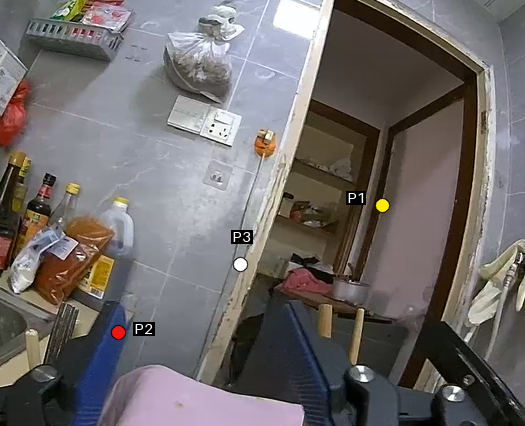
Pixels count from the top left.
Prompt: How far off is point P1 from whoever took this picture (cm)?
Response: It's about 204.3 cm away.

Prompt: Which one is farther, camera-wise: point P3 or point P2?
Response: Point P3, by depth.

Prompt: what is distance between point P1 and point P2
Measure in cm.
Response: Approximately 210.5 cm.

